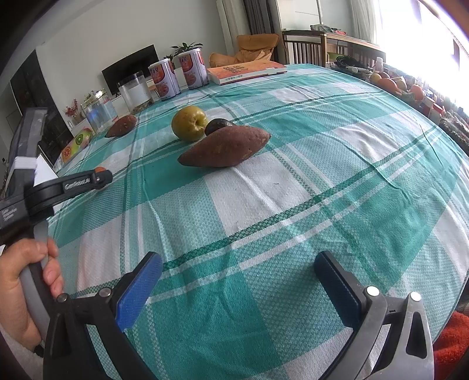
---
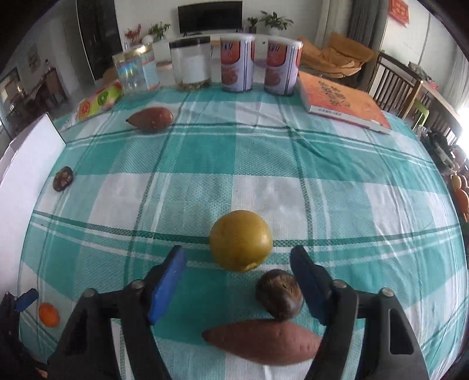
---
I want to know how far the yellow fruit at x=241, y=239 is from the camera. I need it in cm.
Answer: 12.0 centimeters.
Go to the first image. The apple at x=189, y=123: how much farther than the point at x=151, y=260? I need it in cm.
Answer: Roughly 10.8 centimeters.
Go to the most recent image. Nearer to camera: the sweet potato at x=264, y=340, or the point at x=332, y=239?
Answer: The sweet potato at x=264, y=340, by the look of it.
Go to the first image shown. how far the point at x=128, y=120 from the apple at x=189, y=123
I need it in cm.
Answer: approx 21.6 centimeters
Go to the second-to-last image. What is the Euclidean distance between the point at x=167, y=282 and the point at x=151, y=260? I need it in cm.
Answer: Estimated: 3.0 centimeters.
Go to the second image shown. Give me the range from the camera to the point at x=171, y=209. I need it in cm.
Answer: 17.8 centimeters from the camera.
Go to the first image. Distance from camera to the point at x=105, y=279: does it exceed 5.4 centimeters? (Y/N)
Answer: Y
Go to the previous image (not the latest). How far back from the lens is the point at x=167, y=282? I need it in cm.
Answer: Somewhere near 11.6 centimeters.
